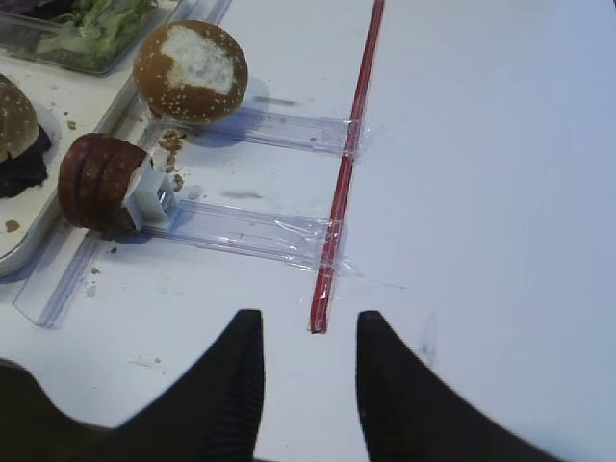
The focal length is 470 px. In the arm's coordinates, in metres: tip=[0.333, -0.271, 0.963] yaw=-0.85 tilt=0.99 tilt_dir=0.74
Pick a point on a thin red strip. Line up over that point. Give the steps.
Thin red strip: at (345, 174)
Going straight down, the gripper lands at: (311, 456)
Error right in the picture: about 0.026 m
Error up in the picture: about 0.202 m
Picture right, in the arm's axes = (cos(yaw), sin(yaw)) = (cos(-0.85), sin(-0.85)) = (0.660, -0.751)
Picture up, in the arm's axes = (-sin(yaw), cos(yaw)) = (0.751, 0.660)
Move = error right * picture right + error up * picture up = 0.026 * (0.660, -0.751) + 0.202 * (0.751, 0.660) = (0.169, 0.114) m
Target = tip + move = (0.333, -0.271) + (0.169, 0.114) = (0.502, -0.157) m
Length of the move = sqrt(0.169^2 + 0.114^2) = 0.204 m
Lined up to begin with (within 0.02 m)? 0.204 >= 0.02, so no
